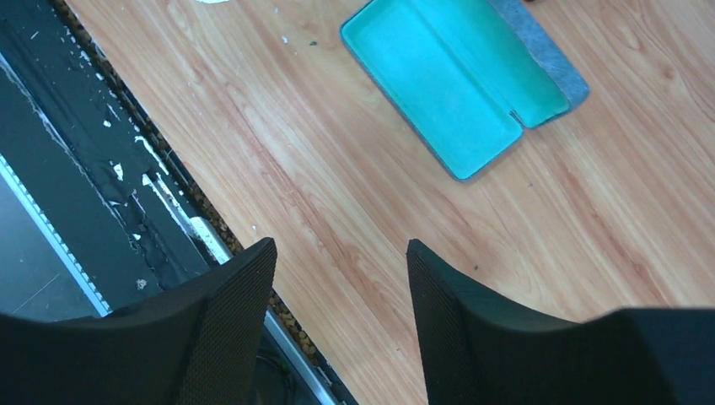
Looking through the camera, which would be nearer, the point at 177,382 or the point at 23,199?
the point at 177,382

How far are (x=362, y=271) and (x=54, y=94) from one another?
32.1 centimetres

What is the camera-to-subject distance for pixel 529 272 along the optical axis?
300 mm

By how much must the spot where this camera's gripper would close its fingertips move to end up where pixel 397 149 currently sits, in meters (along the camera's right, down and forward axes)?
(0.042, -0.062, 0.157)

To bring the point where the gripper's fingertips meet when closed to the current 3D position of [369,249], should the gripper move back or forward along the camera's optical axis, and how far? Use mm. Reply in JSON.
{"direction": "forward", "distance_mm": 160}

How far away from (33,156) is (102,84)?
91 millimetres

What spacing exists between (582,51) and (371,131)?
184 mm

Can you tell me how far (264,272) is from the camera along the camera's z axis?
0.130 metres

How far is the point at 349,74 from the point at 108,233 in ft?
0.839

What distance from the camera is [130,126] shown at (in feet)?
1.056

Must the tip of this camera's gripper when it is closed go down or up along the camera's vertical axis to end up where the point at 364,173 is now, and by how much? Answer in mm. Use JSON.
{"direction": "up", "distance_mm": 42}

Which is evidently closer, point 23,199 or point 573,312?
point 573,312

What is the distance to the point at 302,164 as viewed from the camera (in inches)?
12.28

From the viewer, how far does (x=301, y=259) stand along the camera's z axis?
31.3 centimetres

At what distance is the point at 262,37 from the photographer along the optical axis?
0.312 metres

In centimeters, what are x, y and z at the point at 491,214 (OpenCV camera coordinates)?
(11.4, 1.2, 30.2)

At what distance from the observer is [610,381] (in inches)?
1.44

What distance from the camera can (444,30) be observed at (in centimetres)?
28.8

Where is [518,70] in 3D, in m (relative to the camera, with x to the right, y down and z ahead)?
(0.111, -0.088, 0.244)

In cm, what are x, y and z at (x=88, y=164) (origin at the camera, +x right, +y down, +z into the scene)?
(-24.1, -3.2, 32.5)

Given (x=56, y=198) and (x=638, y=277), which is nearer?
(x=638, y=277)

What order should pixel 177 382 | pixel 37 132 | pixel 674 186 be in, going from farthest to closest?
pixel 37 132 > pixel 674 186 > pixel 177 382

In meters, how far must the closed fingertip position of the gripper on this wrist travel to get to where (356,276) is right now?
0.168

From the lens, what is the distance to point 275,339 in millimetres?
318

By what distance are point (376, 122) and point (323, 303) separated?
0.161 m

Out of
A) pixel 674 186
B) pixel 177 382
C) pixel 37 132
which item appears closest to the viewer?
pixel 177 382

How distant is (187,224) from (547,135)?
317mm
